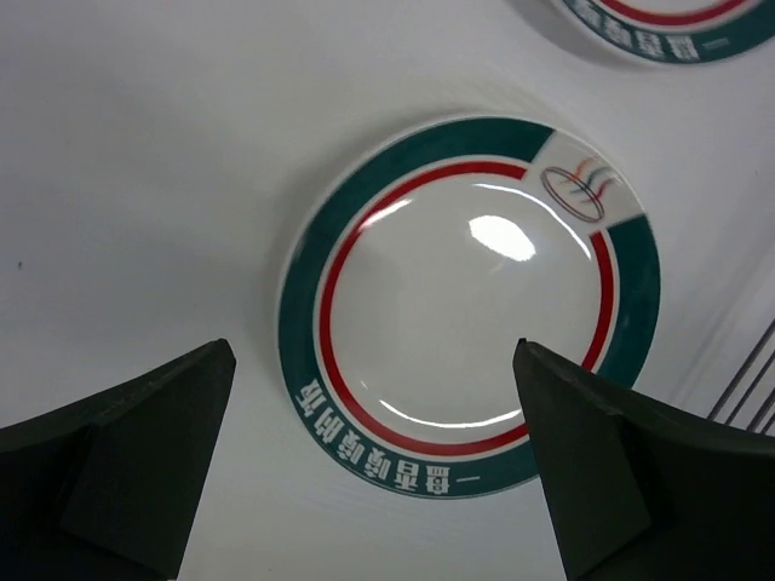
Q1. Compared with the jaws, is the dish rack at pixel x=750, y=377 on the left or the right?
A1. right

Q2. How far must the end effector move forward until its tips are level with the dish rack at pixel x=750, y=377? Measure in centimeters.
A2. 6.8

